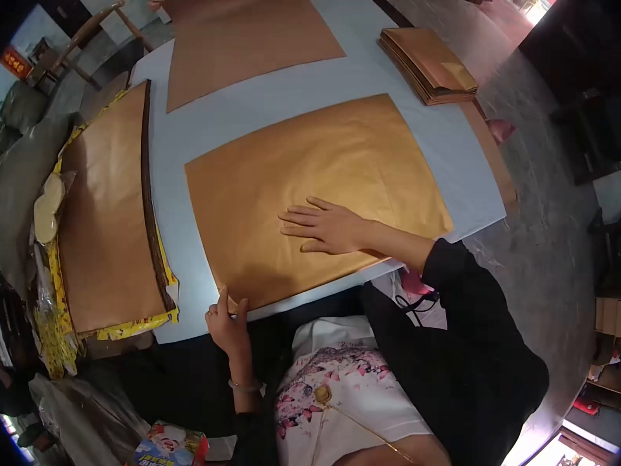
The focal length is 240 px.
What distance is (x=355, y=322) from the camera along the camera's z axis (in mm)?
468

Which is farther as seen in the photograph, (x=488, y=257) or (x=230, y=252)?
(x=488, y=257)

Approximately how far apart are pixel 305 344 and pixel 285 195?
0.310 m

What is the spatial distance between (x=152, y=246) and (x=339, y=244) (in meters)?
0.398

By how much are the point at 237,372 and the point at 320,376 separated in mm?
201

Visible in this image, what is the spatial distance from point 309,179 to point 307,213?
0.247 ft

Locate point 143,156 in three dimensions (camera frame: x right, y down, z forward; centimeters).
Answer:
(-42.6, -19.5, 47.4)

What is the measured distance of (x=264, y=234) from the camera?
456 mm

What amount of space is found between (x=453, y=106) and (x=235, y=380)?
0.799 metres

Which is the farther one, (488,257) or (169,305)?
(488,257)

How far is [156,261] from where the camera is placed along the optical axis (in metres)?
0.441

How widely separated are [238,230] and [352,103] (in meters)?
0.364

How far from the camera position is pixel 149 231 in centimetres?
44.5

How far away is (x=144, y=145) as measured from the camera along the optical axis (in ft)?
1.574

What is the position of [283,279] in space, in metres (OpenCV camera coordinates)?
(-0.053, 0.090, 0.455)

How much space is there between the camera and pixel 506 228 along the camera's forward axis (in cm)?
96.9

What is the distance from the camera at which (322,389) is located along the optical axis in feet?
0.765

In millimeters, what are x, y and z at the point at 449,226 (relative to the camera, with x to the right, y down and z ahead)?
(296, -15, 449)

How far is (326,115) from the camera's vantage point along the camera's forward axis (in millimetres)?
457

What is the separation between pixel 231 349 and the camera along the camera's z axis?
379 mm
